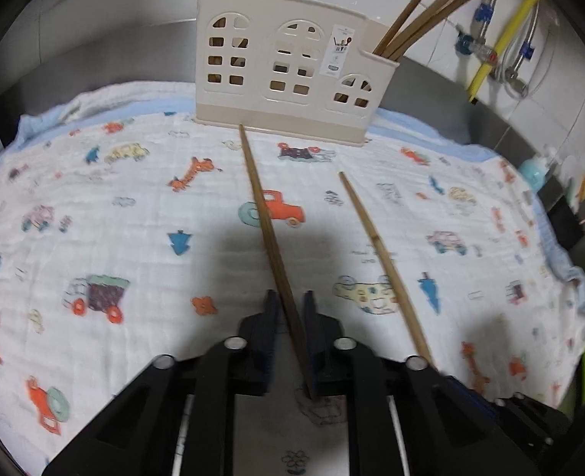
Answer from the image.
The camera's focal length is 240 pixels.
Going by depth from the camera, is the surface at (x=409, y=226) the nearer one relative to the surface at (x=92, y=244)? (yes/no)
no
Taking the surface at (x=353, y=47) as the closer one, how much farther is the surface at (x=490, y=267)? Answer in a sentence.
From the viewpoint, the surface at (x=490, y=267) is farther than the surface at (x=353, y=47) by approximately 33 mm.
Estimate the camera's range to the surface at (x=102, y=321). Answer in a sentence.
The surface at (x=102, y=321) sits 95 mm from the camera.
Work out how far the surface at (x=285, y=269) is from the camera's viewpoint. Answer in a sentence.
Looking through the camera, the surface at (x=285, y=269) is about 140 mm away.
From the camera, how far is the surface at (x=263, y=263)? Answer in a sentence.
From the look of it, the surface at (x=263, y=263) is 140 mm from the camera.
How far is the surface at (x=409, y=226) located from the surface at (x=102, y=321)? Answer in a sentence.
The surface at (x=409, y=226) and the surface at (x=102, y=321) are 234 mm apart.
